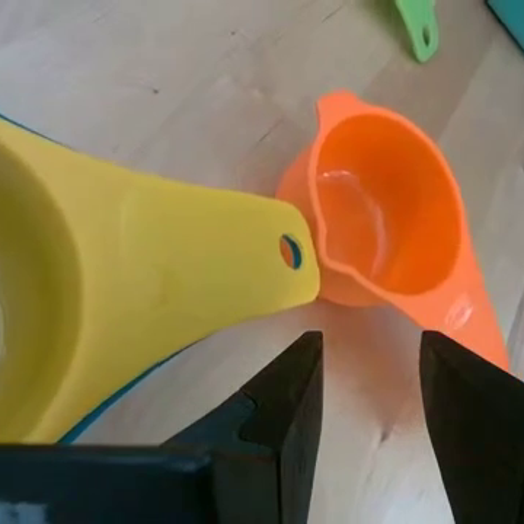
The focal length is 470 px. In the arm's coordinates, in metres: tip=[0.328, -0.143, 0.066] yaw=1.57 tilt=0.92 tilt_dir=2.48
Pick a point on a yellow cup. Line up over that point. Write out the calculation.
Yellow cup: pixel (136, 261)
Going straight down, the gripper lands at: (232, 373)
Error right in the image ≈ -0.051 m
Error up in the image ≈ 0.014 m
Image right, in the arm's axes = (cos(yaw), sin(yaw)) = (cos(1.57), sin(1.57)) = (0.001, 1.000)
Image up, in the arm's axes = (-sin(yaw), cos(yaw)) = (-1.000, 0.001)
Move = error right · image right + error up · image up = -0.051 · (0.001, 1.000) + 0.014 · (-1.000, 0.001) = (-0.014, -0.051) m
Goal = tip + move = (0.328, -0.143) + (-0.014, -0.051) = (0.314, -0.194) m
Length of the move = √((-0.014)² + (-0.051)²) = 0.053 m
Lined up to begin with (within 0.02 m)? 0.053 ≥ 0.02, so no
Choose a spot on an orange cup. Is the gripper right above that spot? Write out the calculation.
Orange cup: pixel (368, 184)
Going straight down, the gripper lands at: (232, 373)
Error right in the image ≈ 0.050 m
Error up in the image ≈ 0.081 m
Image right, in the arm's axes = (cos(yaw), sin(yaw)) = (cos(1.57), sin(1.57)) = (0.001, 1.000)
Image up, in the arm's axes = (-sin(yaw), cos(yaw)) = (-1.000, 0.001)
Move = error right · image right + error up · image up = 0.050 · (0.001, 1.000) + 0.081 · (-1.000, 0.001) = (-0.081, 0.050) m
Goal = tip + move = (0.328, -0.143) + (-0.081, 0.050) = (0.247, -0.093) m
Length of the move = √((-0.081)² + 0.050²) = 0.095 m
Lined up (within 0.02 m)? 0.095 ≥ 0.02, so no
